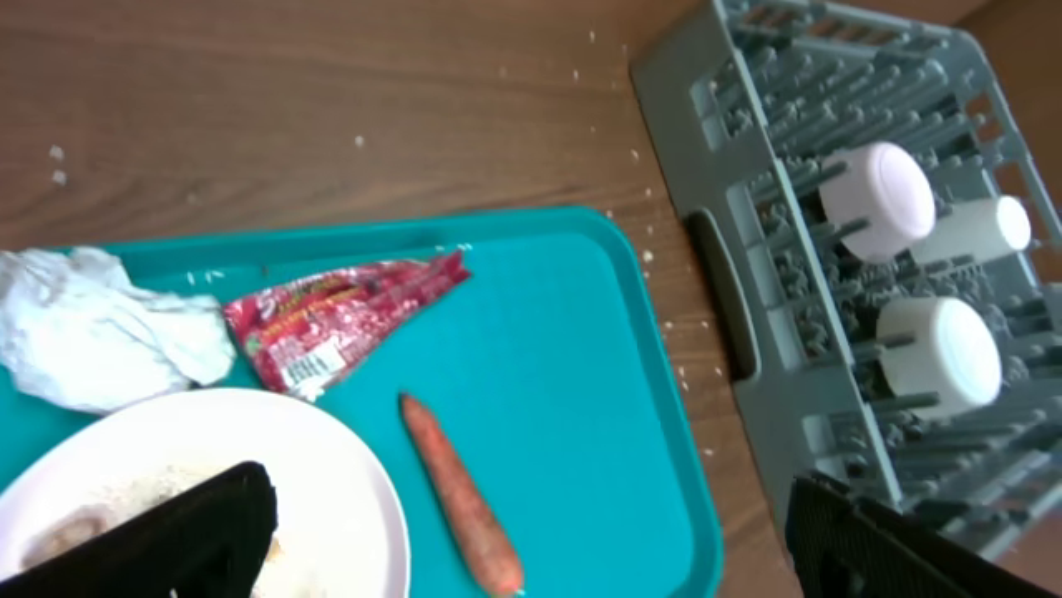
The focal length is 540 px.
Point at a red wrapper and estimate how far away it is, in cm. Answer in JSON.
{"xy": [311, 323], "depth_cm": 30.6}
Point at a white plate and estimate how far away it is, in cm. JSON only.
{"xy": [216, 429], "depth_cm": 26.7}
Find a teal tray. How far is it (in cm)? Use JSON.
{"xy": [533, 357], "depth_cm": 38.0}
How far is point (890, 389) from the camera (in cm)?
49.4
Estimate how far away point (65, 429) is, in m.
0.254
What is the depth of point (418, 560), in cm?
30.9
